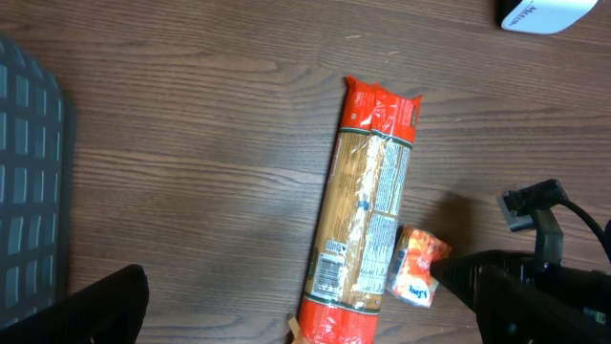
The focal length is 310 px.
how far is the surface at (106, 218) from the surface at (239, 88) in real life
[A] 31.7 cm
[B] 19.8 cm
[B]
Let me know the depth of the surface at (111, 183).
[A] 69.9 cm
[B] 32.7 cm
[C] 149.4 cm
[B]
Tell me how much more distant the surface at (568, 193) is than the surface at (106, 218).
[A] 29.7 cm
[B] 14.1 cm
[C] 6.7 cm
[C]
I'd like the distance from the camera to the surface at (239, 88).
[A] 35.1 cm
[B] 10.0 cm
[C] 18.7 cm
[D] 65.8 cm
[A]
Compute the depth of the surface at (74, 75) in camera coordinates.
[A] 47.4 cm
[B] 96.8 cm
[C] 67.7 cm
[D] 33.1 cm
[D]
